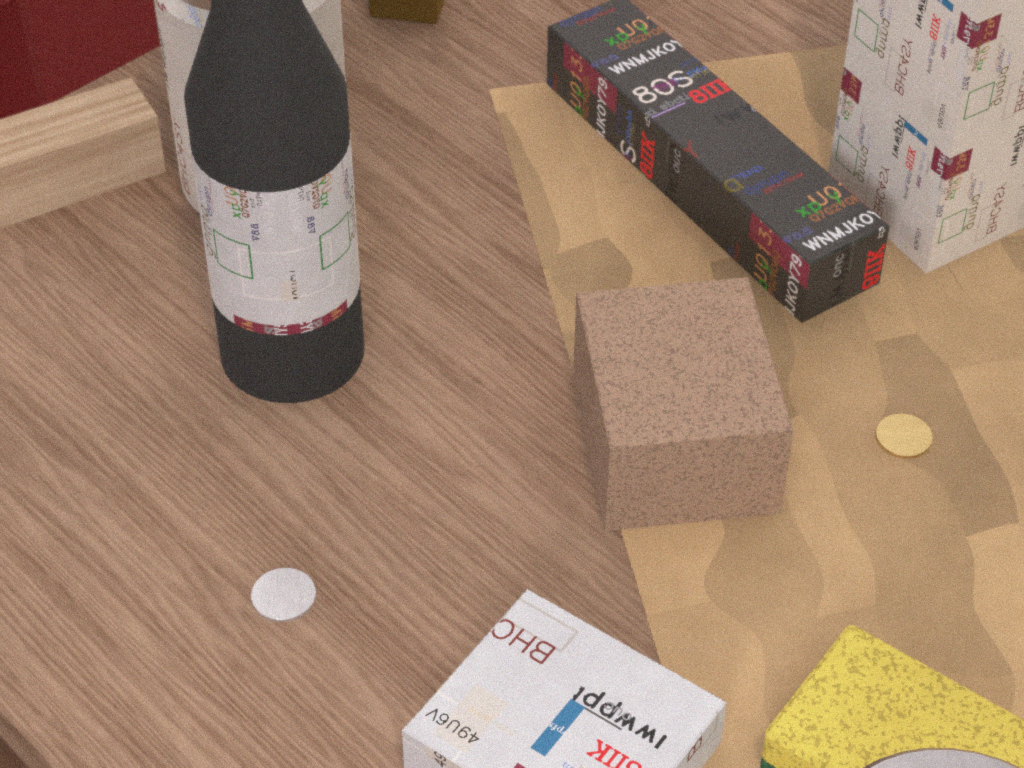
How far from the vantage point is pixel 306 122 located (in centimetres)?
76.4

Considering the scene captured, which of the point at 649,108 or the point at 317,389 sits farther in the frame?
the point at 649,108

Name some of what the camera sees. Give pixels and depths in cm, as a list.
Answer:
- box (680,404): 79.5 cm

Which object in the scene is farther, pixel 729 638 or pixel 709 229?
pixel 709 229

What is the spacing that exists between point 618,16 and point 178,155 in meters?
0.214

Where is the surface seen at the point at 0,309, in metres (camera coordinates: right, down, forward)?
(-0.217, -0.032, 0.899)

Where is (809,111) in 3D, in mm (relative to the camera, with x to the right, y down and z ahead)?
(139, -127, 988)

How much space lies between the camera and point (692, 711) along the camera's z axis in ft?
2.395

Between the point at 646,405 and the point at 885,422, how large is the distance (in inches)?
4.58

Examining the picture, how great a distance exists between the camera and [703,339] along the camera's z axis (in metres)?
0.818

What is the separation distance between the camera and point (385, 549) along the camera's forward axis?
81.2 centimetres

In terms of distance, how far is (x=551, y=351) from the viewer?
0.884 metres

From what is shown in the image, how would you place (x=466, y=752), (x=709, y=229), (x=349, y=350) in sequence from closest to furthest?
(x=466, y=752), (x=349, y=350), (x=709, y=229)

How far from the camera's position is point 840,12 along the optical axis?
104.1 cm

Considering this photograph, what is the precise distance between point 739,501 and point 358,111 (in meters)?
0.292

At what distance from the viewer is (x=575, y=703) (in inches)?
28.82

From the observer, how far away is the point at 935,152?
87.3 centimetres

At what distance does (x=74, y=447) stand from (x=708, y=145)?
29.8cm
